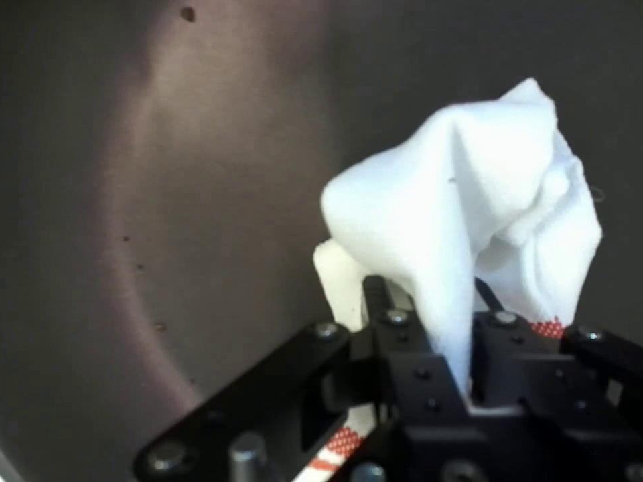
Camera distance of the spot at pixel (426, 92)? The spot at pixel (426, 92) appears at a camera distance of 0.162 meters.
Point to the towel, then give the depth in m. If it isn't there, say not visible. (409, 195), 0.135 meters
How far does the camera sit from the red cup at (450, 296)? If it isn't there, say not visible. not visible
